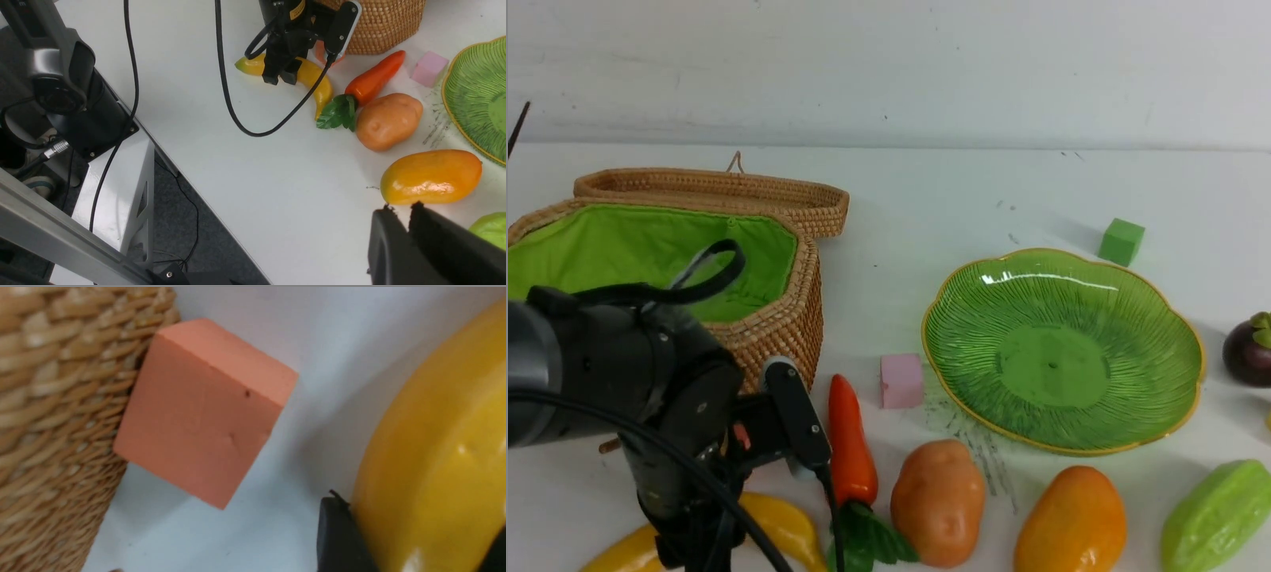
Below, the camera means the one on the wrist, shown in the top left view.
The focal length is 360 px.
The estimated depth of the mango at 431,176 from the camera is 41.6 cm.
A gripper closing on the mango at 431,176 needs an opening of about 6.3 cm.
